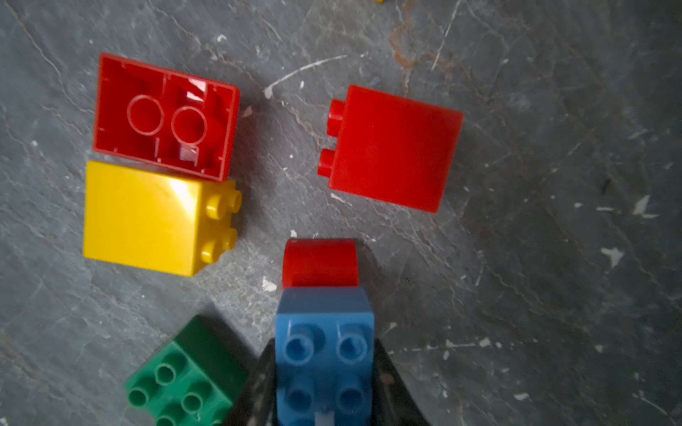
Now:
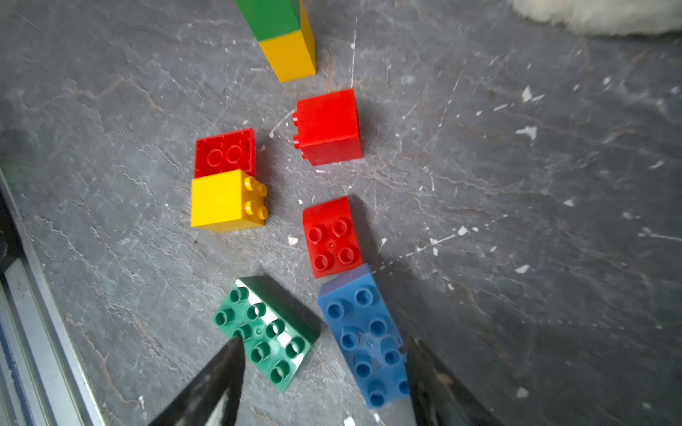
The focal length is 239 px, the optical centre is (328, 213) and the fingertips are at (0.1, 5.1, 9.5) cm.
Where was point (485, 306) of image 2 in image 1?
[469, 420]
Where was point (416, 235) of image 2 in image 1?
[433, 331]
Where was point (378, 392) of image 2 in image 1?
out of view
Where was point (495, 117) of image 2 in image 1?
[591, 220]
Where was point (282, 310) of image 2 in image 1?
[234, 386]
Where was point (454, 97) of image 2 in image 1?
[563, 166]
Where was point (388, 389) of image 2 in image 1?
out of view
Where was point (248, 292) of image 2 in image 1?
[188, 365]
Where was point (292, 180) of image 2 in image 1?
[288, 193]
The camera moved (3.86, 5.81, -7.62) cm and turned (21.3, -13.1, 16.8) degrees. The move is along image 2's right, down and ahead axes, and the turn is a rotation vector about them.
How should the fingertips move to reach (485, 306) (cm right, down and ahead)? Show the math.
Match in image 1: (469, 420)
Lens distortion: small
Corrected for the turn = (469, 420) rotated by (-21.3, 13.1, -16.8) degrees = (847, 669)
Disparity in y = 669 − 306 = 363 px
Pixels from centre = 669 − 213 = 456 px
Depth = (focal length × move down − pixels from centre × move ahead) / disparity = (239 × 5.81 − 456 × (-7.62)) / 363 = (1388.59 − (-3474.72)) / 363 = 4863.31 / 363 = 13.4 cm
Right of the camera ≈ 8.9 cm
Down from the camera ≈ 4.9 cm
Offset = (right, down, depth) − fingertips = (8.9, 4.9, 13.4) − (0.1, 5.1, 9.5) = (8.8, -0.2, 3.9) cm
Would the fingertips close on that exact spot? no
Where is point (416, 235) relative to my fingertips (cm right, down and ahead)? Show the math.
Match in image 1: (433, 331)
Lens distortion: small
Corrected for the turn = (433, 331) rotated by (-21.3, 13.1, -16.8) degrees = (625, 444)
Disparity in x = 625 − 416 = 209 px
Pixels from centre = 625 − 328 = 297 px
Depth = (focal length × move right − pixels from centre × move ahead) / disparity = (239 × 3.86 − 297 × (-7.62)) / 209 = (922.54 − (-2263.14)) / 209 = 3185.68 / 209 = 15.2 cm
Right of the camera = (x − centre x) × depth / focal length = (416 − 328) × 15.2 / 239 = 5.6 cm
Down from the camera = (y − centre y) × depth / focal length = (235 − 213) × 15.2 / 239 = 1.4 cm
Offset = (right, down, depth) − fingertips = (5.6, 1.4, 15.2) − (0.1, 5.1, 9.5) = (5.5, -3.7, 5.7) cm
Would the fingertips close on that exact spot? no
